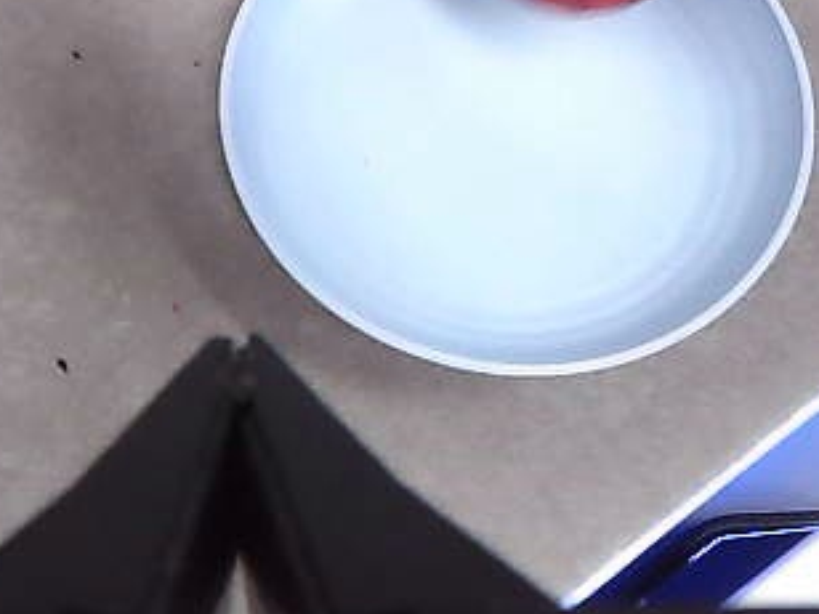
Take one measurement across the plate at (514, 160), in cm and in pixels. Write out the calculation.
Physical size ≈ 20.0 cm
Opposite edges: (230, 30), (784, 240)
Size in pixels = √((784 - 230)² + (240 - 30)²) = 592 px
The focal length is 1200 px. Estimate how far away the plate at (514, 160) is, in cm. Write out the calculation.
Depth = focal length · physical size / size in pixels = 1200 · 20.0 / 592 = 40.5 cm
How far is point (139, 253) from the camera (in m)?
0.431
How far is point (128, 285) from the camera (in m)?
0.426
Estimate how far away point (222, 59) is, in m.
0.461
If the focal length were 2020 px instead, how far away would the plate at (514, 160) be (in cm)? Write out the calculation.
Depth = focal length · physical size / size in pixels = 2020 · 20.0 / 592 = 68.2 cm
